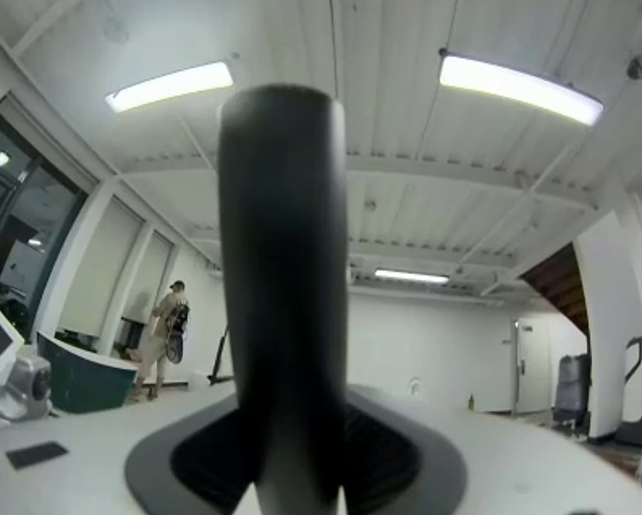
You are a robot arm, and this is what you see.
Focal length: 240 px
Range to point (220, 54), in metres? Tell me briefly. The camera is 1.42 m from point (220, 54).
Could you estimate how far point (434, 248) is from the camera, in metres? Tell me briefly. 3.75 m from the camera.
How far does point (144, 232) lie from the point of view of this shot, in metres? Tell me briefly. Point (144, 232) sits about 3.41 m away.
How far away from the viewer does point (482, 347) sit, in metres? Tell me briefly. Roughly 4.49 m.
Could you estimate how far point (102, 282) is from the camera, in metres? Tell me briefly. Maybe 2.77 m.
